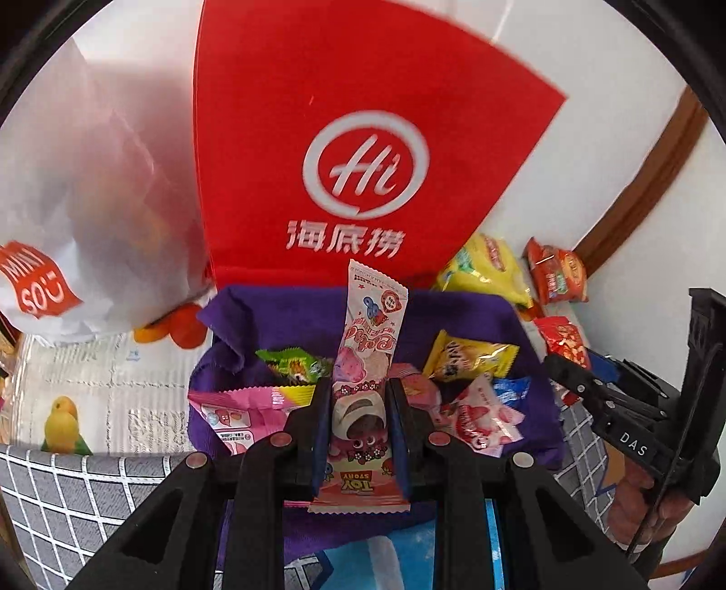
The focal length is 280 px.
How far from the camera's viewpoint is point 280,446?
0.243 ft

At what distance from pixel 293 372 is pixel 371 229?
0.404ft

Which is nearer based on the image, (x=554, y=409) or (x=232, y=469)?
(x=232, y=469)

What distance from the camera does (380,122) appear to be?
135 mm

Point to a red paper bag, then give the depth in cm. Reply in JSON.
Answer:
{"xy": [363, 136], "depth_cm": 14.3}

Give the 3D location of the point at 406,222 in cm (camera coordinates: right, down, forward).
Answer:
(3.9, -7.3, 21.0)

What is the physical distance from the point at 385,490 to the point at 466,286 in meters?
0.27

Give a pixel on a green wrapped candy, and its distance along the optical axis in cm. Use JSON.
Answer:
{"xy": [295, 366], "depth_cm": 18.2}

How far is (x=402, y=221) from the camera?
208 millimetres

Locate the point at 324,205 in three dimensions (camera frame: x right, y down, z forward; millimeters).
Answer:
(-24, -78, 186)

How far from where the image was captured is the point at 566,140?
247mm

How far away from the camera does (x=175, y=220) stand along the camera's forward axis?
0.618ft

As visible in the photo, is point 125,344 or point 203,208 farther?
point 125,344

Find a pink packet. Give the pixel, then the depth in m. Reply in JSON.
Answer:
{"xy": [245, 409], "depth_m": 0.147}

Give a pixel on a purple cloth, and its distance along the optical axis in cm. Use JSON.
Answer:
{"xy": [458, 313], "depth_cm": 30.4}

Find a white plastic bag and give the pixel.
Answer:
[91, 204]

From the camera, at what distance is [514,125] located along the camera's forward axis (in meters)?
0.13

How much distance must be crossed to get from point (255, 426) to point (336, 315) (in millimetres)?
147

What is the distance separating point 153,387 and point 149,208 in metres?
0.15

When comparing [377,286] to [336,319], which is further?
[336,319]

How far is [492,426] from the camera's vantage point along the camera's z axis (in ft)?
0.65

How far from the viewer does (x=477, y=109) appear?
12.6 centimetres

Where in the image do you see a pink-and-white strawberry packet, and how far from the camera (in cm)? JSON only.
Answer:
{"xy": [481, 418], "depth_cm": 20.3}
